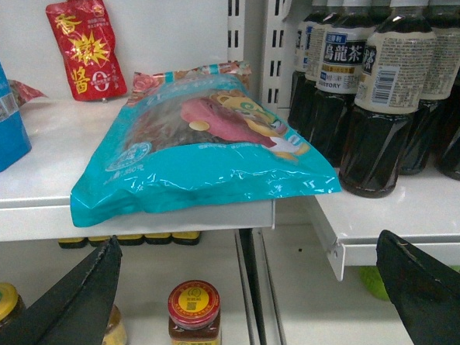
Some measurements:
the teal noodle packet at [193, 144] side relative to gripper (left/right): left
